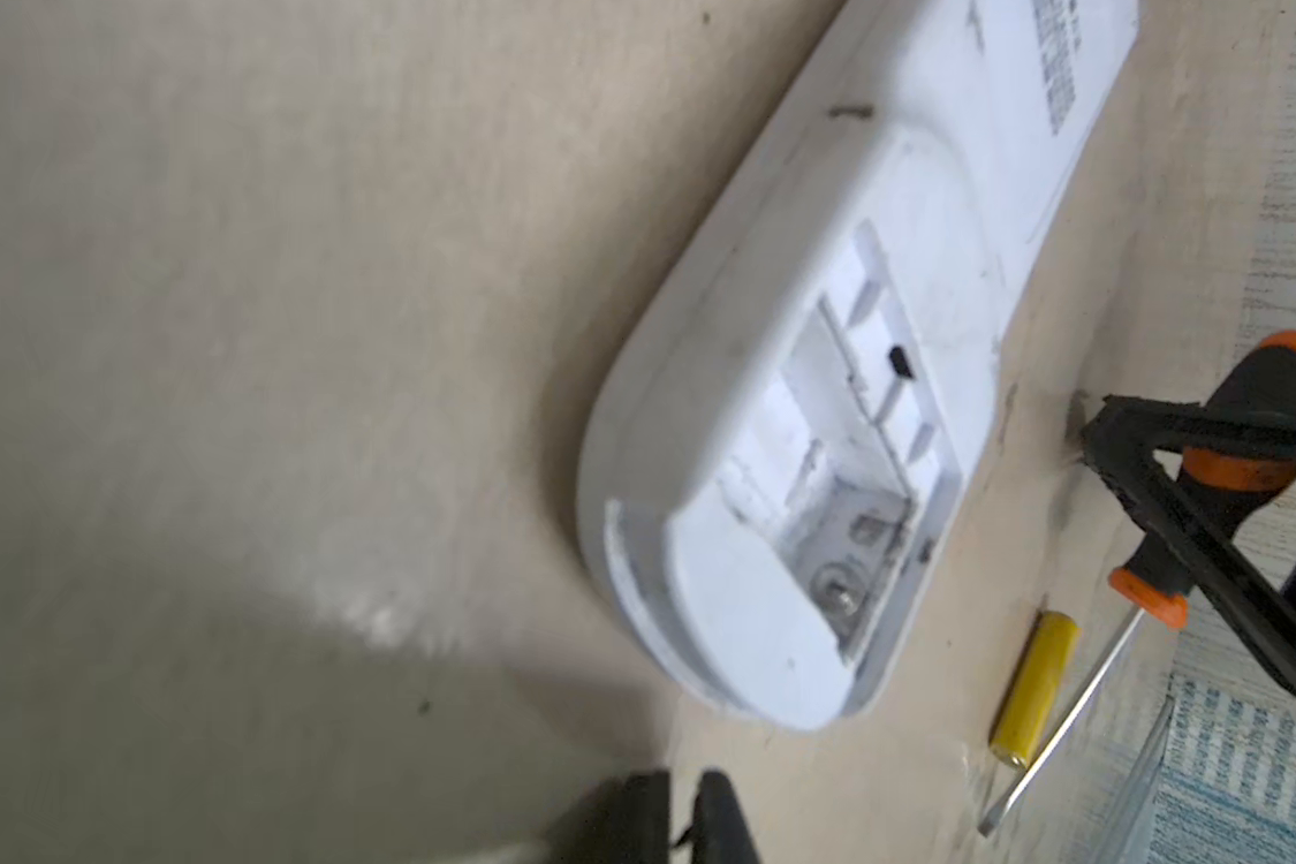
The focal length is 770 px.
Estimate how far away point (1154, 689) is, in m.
0.461
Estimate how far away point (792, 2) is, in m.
0.093
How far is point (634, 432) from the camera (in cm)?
7.1
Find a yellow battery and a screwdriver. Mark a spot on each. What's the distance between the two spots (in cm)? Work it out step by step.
Yellow battery: pixel (1017, 730), depth ≈ 20.8 cm
Screwdriver: pixel (1287, 380), depth ≈ 20.1 cm
Gap across the image ≈ 11.1 cm
Depth gap = 20.8 - 20.1 = 0.7 cm
Total distance = √(gap across the image² + depth gap²) = √(11.1² + 0.7²) = 11.1 cm
